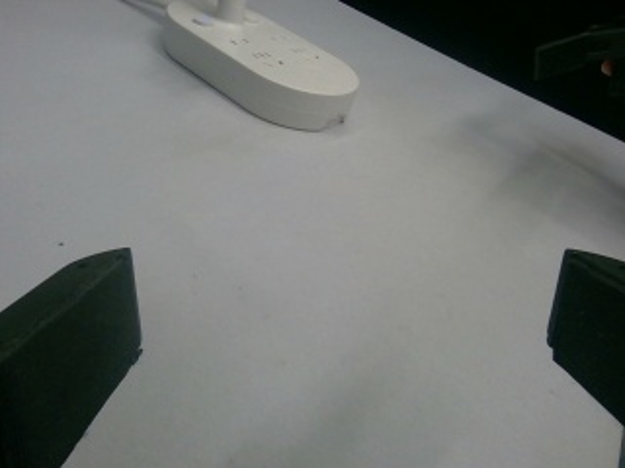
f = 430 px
Between the point at x=151, y=229 and the point at x=200, y=416, the one that lies farther from the camera is the point at x=151, y=229.
From the camera, the point at x=100, y=96 is more distant than the point at x=268, y=449 by 12.5 cm.
Taking depth into account, the point at x=303, y=106 and the point at x=151, y=229 are 14.6 cm apart.
The front-to-back separation from the point at x=426, y=314 back to the point at x=303, y=106 is 8.3 cm.
The camera sees the point at x=524, y=273 at a depth of 26.0 cm.
The 3D distance between the point at x=100, y=96 and the point at x=268, y=449 comes to 23.8 cm.
The direct distance between the point at x=426, y=314 and the point at x=200, y=416 works out to 11.8 cm.
